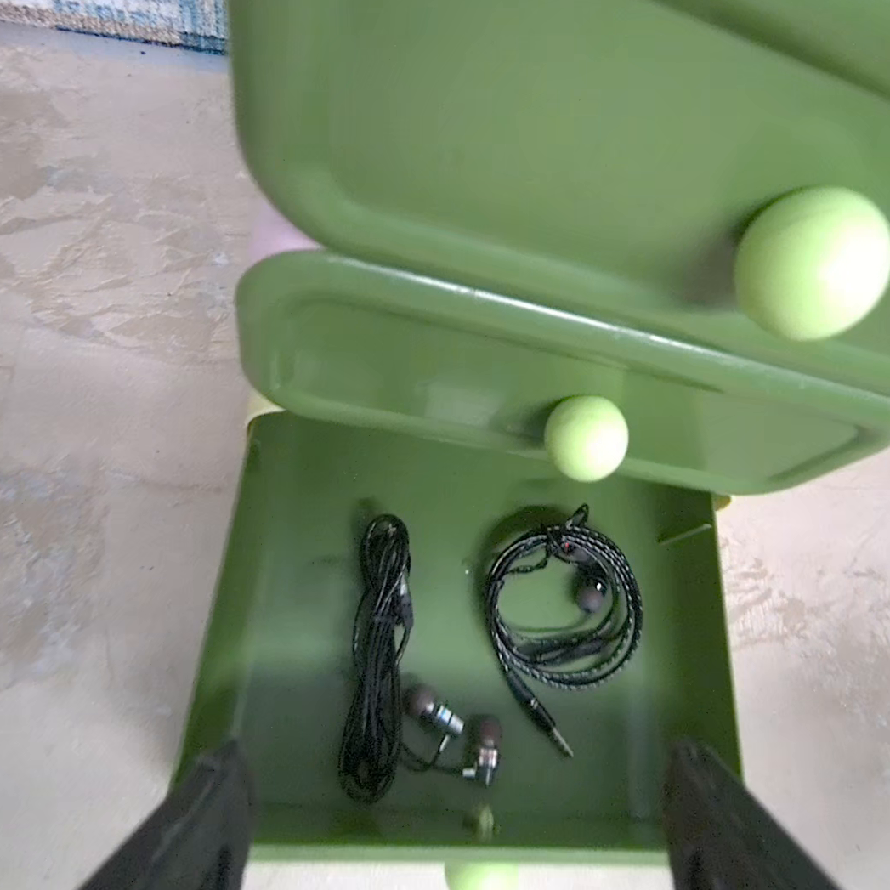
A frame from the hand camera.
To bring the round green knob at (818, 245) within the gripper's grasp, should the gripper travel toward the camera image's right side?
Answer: Yes
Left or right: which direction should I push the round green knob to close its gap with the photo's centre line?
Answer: Left
